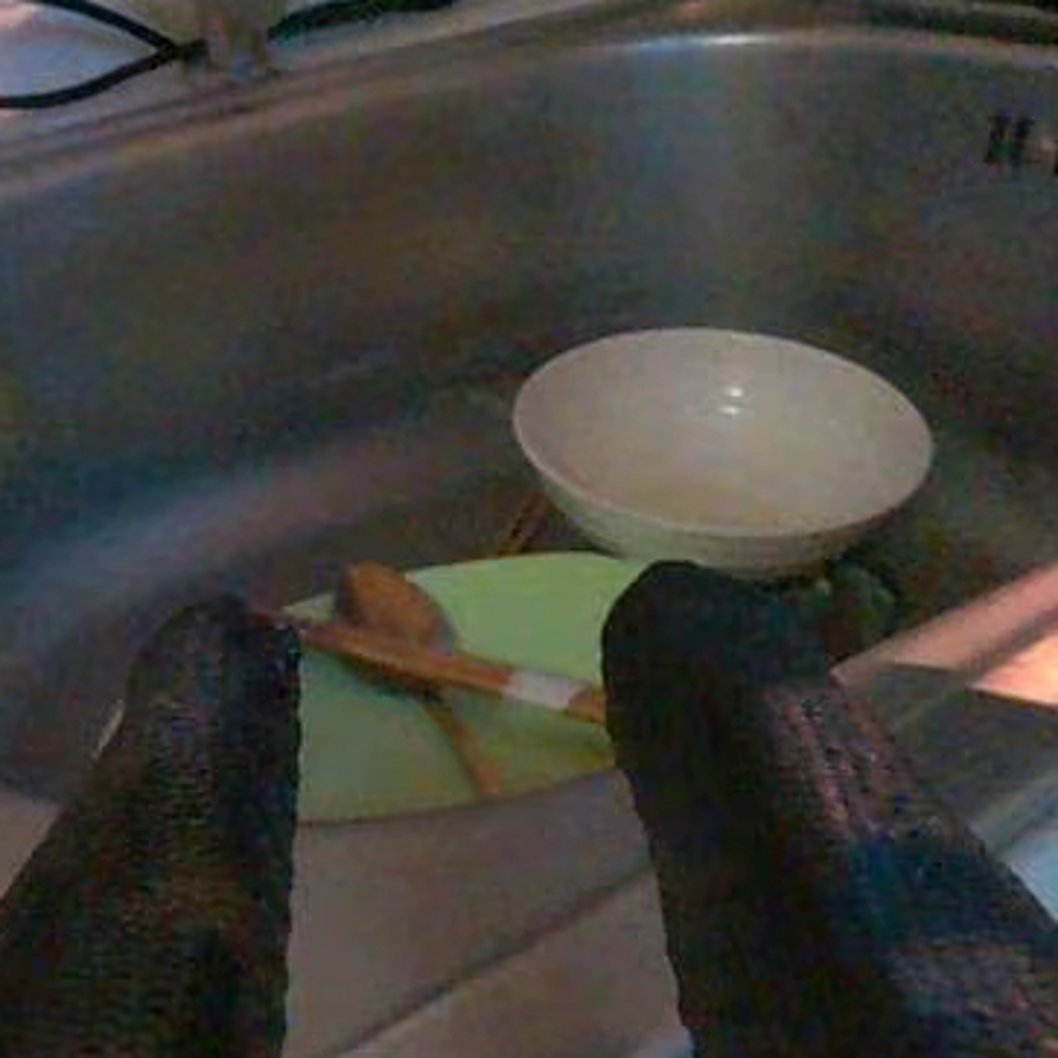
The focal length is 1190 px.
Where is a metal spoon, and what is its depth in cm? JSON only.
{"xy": [374, 596], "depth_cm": 44.5}
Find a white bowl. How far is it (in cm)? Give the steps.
Location: (744, 456)
Endpoints: (513, 415), (918, 484)
Apparent span = √((918 − 513)² + (484 − 415)²) = 411 px
True span ≈ 15.9 cm
Distance from the camera = focal length × true span ÷ apparent span = 1190 × 15.9 ÷ 411 = 46.0 cm
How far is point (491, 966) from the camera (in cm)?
12.7
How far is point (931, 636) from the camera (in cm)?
17.4
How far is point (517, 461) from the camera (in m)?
0.530
